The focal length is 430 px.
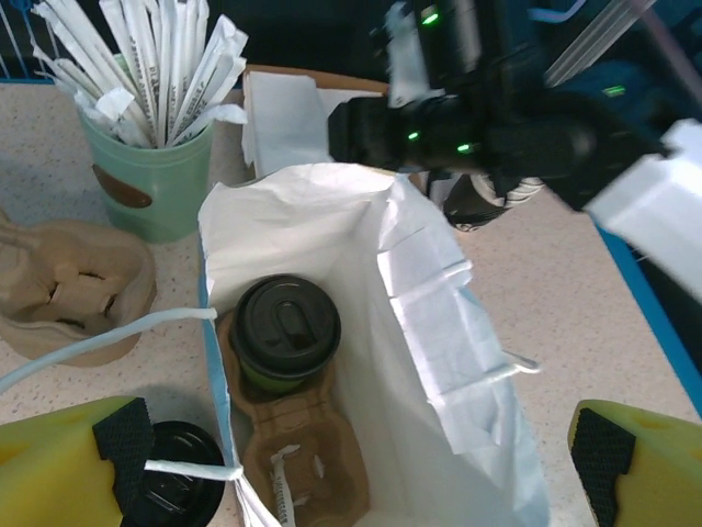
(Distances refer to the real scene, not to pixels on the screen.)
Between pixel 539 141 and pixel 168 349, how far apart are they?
37.1cm

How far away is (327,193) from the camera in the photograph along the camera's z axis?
25.8 centimetres

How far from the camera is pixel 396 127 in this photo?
35.4 cm

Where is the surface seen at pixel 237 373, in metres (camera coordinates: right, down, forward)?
(-0.099, 0.096, 0.371)

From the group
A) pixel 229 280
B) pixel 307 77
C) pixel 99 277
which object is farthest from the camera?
pixel 307 77

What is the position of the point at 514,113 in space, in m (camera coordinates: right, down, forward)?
(0.100, -0.091, 0.258)

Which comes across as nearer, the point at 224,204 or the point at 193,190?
the point at 224,204

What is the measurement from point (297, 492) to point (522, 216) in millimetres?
512

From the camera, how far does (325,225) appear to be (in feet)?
0.985

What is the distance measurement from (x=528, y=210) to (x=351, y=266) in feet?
1.506

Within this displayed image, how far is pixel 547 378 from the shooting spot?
1.829ft

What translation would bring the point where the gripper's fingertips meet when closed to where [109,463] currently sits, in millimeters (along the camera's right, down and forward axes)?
(-47, 4, -13)

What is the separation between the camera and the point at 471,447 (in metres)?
0.237

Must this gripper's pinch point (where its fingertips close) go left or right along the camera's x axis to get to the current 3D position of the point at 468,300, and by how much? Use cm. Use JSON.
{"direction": "right", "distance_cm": 6.7}

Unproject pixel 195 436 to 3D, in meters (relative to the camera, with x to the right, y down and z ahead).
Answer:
(-0.129, 0.144, 0.354)

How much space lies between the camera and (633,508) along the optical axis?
73 millimetres

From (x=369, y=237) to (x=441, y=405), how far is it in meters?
0.119

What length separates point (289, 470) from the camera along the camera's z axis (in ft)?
1.306

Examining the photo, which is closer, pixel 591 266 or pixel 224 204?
pixel 224 204

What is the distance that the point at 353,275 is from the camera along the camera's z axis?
33.4 centimetres

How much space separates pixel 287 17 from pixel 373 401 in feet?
1.556

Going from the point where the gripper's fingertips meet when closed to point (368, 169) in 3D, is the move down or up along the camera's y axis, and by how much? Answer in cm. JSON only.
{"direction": "up", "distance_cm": 8.9}

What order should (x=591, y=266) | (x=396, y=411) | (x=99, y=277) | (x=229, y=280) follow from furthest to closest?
(x=591, y=266), (x=99, y=277), (x=229, y=280), (x=396, y=411)

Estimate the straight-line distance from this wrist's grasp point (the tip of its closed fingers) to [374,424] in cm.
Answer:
28.0

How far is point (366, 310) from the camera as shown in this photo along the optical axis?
0.327 m

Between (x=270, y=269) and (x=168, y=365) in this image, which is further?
(x=168, y=365)

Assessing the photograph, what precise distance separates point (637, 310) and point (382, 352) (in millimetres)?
561
